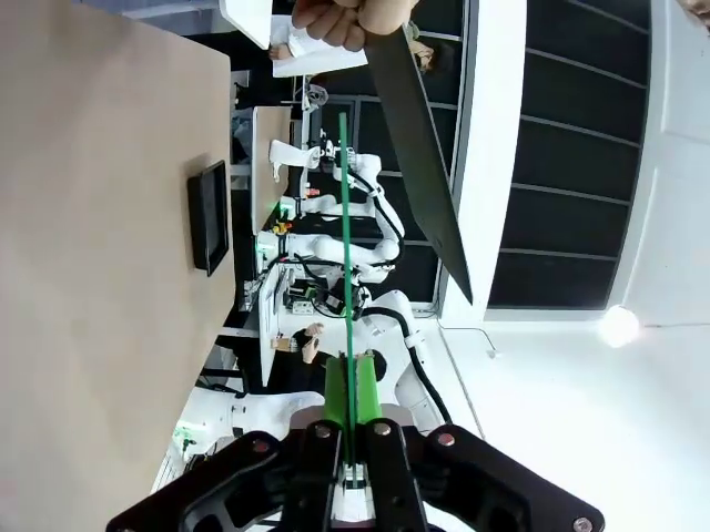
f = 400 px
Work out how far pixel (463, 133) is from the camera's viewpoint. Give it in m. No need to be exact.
4.5
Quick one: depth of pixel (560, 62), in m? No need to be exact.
4.1
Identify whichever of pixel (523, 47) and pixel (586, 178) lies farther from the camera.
pixel (586, 178)
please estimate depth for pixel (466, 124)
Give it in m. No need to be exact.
4.4
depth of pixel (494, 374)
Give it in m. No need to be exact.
4.4
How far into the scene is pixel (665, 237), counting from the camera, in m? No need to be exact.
4.3
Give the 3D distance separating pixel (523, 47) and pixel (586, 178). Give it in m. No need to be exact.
2.0
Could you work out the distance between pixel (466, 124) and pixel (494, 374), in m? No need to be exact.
2.9
